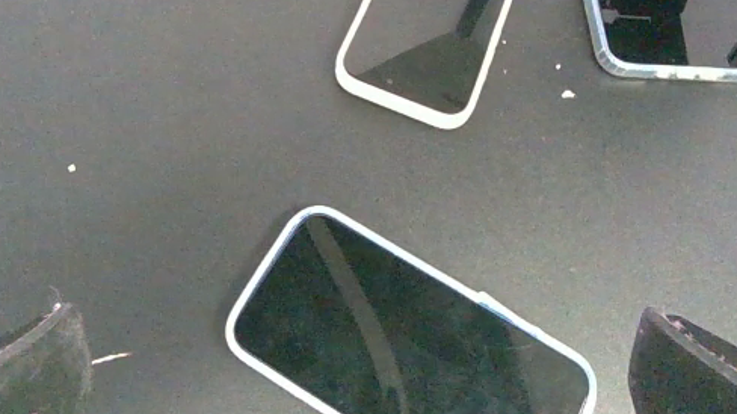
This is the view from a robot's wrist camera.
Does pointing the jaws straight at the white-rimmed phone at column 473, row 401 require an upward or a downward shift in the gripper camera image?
down
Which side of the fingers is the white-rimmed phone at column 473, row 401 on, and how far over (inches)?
1.8 in right
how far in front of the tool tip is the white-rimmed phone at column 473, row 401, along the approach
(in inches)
4.1 in
